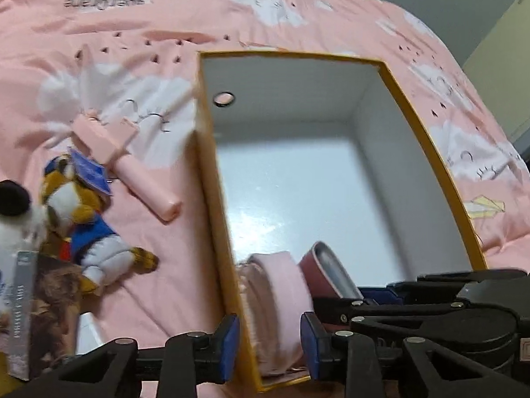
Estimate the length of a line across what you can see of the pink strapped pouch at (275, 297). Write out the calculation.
Real span ≈ 7.7 cm
Opposite edges: (266, 254), (291, 367)
Span in pixels = √((291 − 266)² + (367 − 254)²) = 116 px
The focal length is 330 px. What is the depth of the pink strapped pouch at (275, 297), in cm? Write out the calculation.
Depth = focal length × real span ÷ span in pixels = 330 × 7.7 ÷ 116 = 21.9 cm
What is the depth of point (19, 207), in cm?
19.3
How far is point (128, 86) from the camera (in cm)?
36.2
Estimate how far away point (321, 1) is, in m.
0.83
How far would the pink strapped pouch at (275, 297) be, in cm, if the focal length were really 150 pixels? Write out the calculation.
Depth = focal length × real span ÷ span in pixels = 150 × 7.7 ÷ 116 = 10.0 cm
